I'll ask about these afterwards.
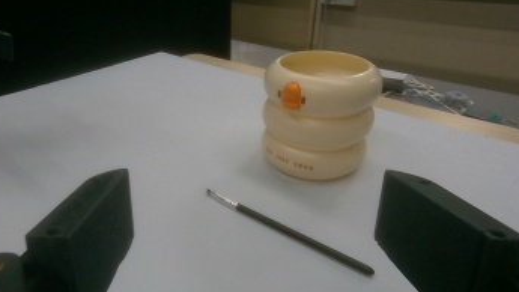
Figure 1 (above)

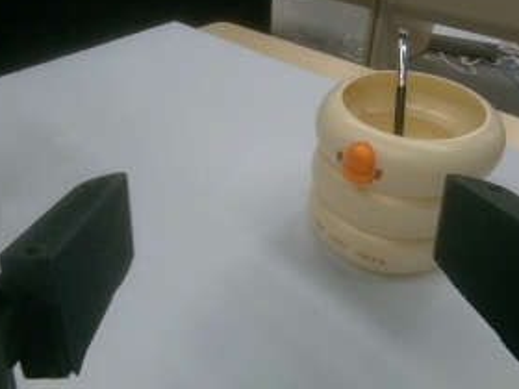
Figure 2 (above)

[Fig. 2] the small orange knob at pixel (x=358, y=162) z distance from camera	20.4 cm
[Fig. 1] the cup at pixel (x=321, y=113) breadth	9.6 cm
